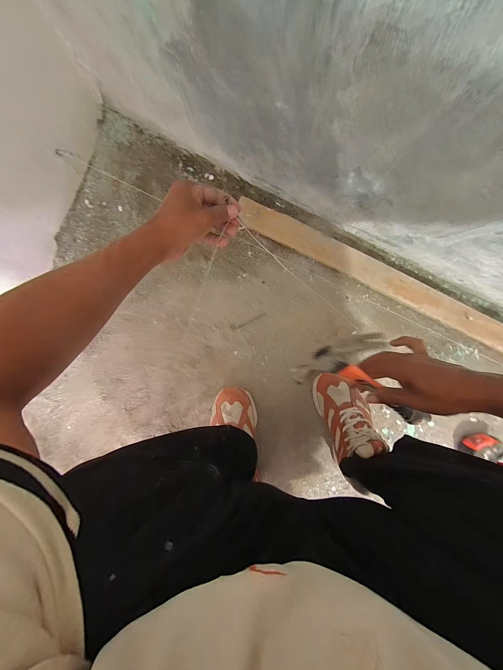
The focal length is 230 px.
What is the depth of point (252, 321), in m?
0.54
